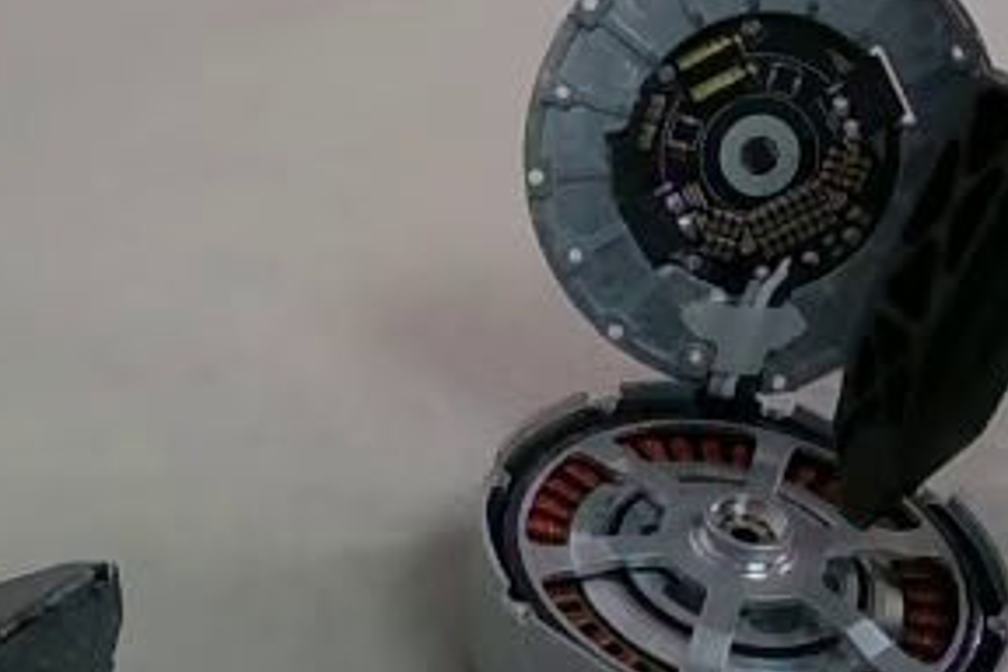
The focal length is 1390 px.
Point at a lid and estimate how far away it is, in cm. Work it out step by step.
Location: (750, 106)
Endpoints: (554, 40), (905, 221)
Span in pixels = sqrt((905 - 554)^2 + (221 - 40)^2) = 395 px
Real span ≈ 6.7 cm
Distance from the camera = focal length * real span / span in pixels = 1390 * 6.7 / 395 = 23.6 cm
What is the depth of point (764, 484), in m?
0.246
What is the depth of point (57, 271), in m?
0.325
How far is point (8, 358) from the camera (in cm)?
29.6
